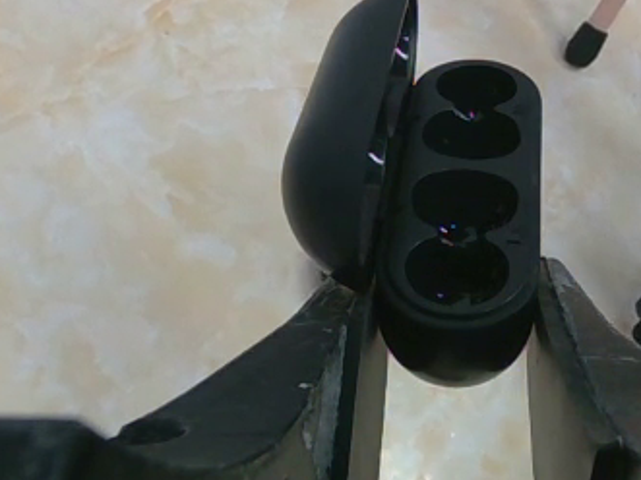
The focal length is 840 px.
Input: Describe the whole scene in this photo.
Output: A dark gripper holds a small black case with its lid open and its glossy hollows empty, above a cream and beige marbled surface. A pinkish stick-like object with a black tip is partly visible at the top right, and part of another dark object shows at the right edge.
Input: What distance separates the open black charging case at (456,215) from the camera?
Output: ~13.2 centimetres.
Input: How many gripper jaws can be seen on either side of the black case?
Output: There are two gripper jaws, one on each side of the case.
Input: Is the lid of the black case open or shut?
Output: The lid is open.
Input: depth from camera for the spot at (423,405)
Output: ~38.1 centimetres.
